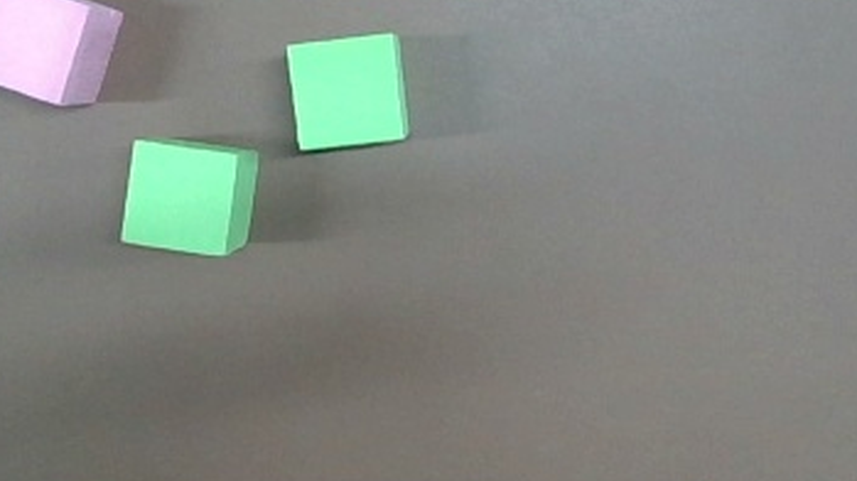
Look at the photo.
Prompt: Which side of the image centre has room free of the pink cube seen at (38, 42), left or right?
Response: Right

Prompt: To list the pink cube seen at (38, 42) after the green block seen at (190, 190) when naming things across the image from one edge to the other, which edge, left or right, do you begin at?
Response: Right

